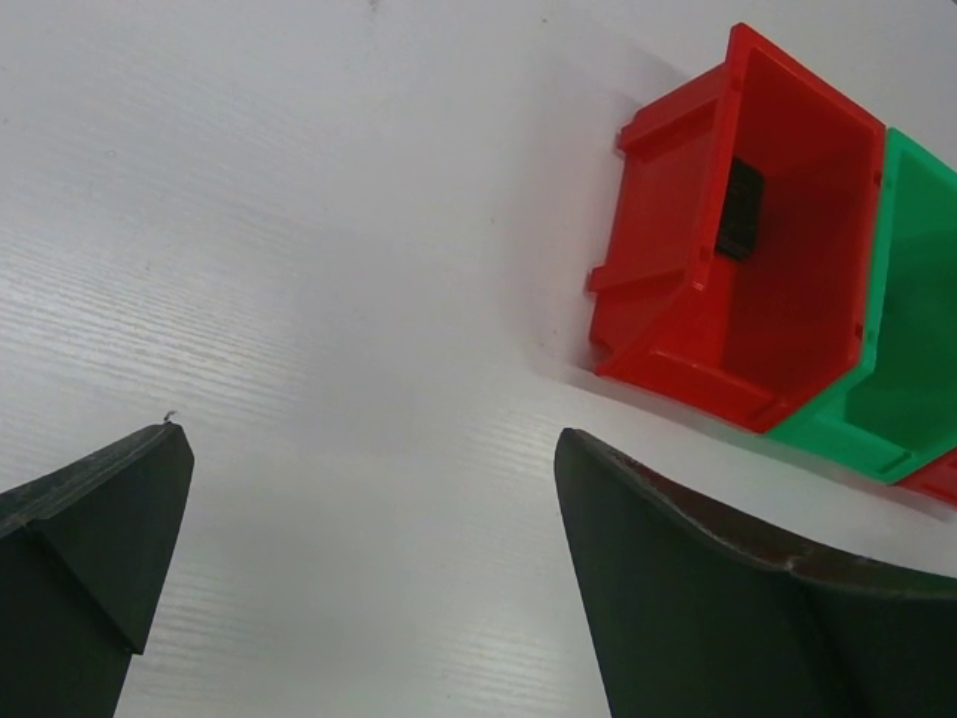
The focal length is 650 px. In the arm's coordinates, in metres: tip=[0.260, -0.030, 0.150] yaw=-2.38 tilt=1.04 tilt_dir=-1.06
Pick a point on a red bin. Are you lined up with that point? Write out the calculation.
Red bin: pixel (727, 284)
Going straight down, the gripper lands at: (254, 432)
Gap right in the image ≈ 0.290 m
Gap up in the image ≈ 0.091 m
Image right, in the arm's axes = (cos(yaw), sin(yaw)) = (cos(-2.38), sin(-2.38)) = (-0.724, -0.690)
Image up, in the arm's axes = (-sin(yaw), cos(yaw)) = (0.690, -0.724)
Move = gap right × image right + gap up × image up = 0.290 × (-0.724, -0.690) + 0.091 × (0.690, -0.724) = (-0.147, -0.266) m
Target = tip + move = (0.260, -0.030) + (-0.147, -0.266) = (0.113, -0.296) m
Length of the move = √((-0.147)² + (-0.266)²) = 0.304 m
Lined up (within 0.02 m)? 0.304 ≥ 0.02, so no
